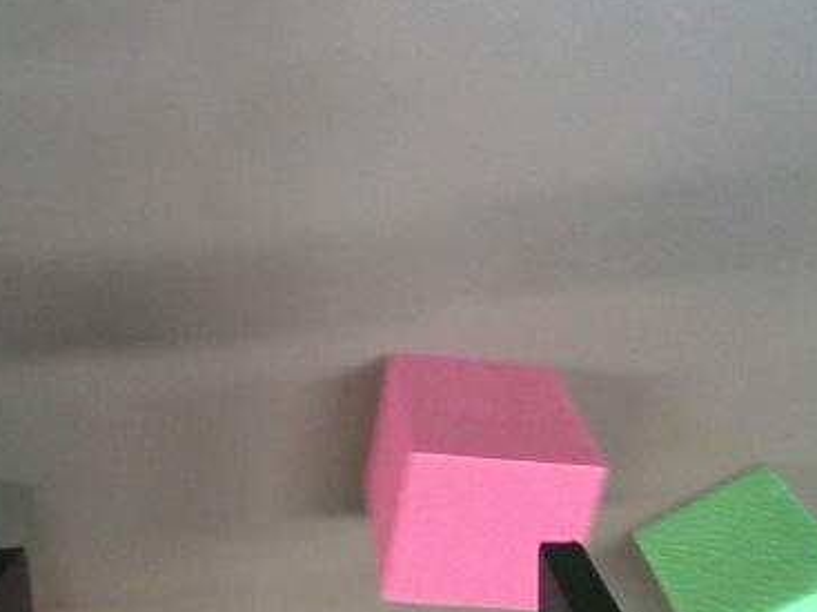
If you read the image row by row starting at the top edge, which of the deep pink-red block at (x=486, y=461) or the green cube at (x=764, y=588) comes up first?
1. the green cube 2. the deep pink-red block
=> 2. the deep pink-red block
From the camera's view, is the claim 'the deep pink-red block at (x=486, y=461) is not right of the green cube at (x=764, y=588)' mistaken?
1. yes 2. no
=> 2. no
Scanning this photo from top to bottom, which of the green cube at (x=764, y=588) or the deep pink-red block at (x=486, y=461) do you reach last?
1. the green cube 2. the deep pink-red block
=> 1. the green cube
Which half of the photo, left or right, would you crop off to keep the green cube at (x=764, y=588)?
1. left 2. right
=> 1. left
